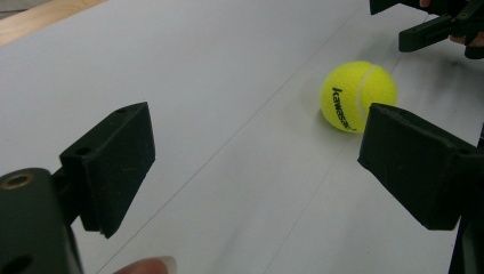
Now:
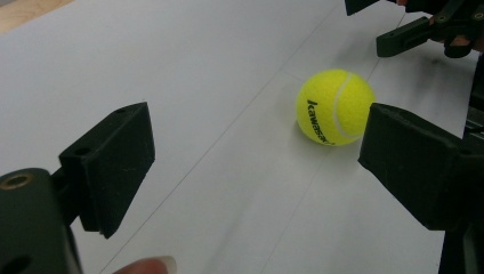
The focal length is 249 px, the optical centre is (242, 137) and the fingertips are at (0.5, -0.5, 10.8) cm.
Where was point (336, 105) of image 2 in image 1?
[360, 92]
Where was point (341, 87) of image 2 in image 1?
[365, 76]
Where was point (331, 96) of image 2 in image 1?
[355, 84]
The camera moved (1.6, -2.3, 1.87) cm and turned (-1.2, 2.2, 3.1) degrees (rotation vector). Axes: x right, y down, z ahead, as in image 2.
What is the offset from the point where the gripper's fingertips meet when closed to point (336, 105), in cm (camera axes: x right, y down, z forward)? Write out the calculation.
Same point in image 1: (360, 92)
Lens distortion: small
Corrected for the turn = (360, 92) rotated by (1.2, -2.2, -3.1) degrees = (346, 81)
Shift in y = 81 - 105 = -24 px
Pixels from centre = 81 - 137 = -56 px
Depth = (focal length * move down - pixels from centre * move ahead) / shift = (249 * (-2.3) - (-56) * 1.87) / (-24) = (-572.7 - (-104.72)) / (-24) = -467.98 / (-24) = 19.5 cm
Right of the camera = (x - centre x) * depth / focal length = (336 - 242) * 19.5 / 249 = 7.4 cm
Down from the camera = (y - centre y) * depth / focal length = (105 - 137) * 19.5 / 249 = -2.5 cm
Offset = (right, down, depth) - fingertips = (7.4, -2.5, 19.5) - (0.5, -0.5, 10.8) = (6.9, -2.0, 8.7) cm
If I closed now, would that point be between the fingertips? no
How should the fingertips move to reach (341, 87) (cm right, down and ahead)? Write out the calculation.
Same point in image 1: (365, 76)
Lens distortion: small
Corrected for the turn = (365, 76) rotated by (1.2, -2.2, -3.1) degrees = (350, 65)
Shift in y = 65 - 87 = -22 px
Pixels from centre = 65 - 137 = -72 px
Depth = (focal length * move down - pixels from centre * move ahead) / shift = (249 * (-2.3) - (-72) * 1.87) / (-22) = (-572.7 - (-134.64)) / (-22) = -438.06 / (-22) = 19.9 cm
Right of the camera = (x - centre x) * depth / focal length = (341 - 242) * 19.9 / 249 = 7.9 cm
Down from the camera = (y - centre y) * depth / focal length = (87 - 137) * 19.9 / 249 = -4.0 cm
Offset = (right, down, depth) - fingertips = (7.9, -4.0, 19.9) - (0.5, -0.5, 10.8) = (7.4, -3.5, 9.1) cm
If I closed now, would that point be between the fingertips? no
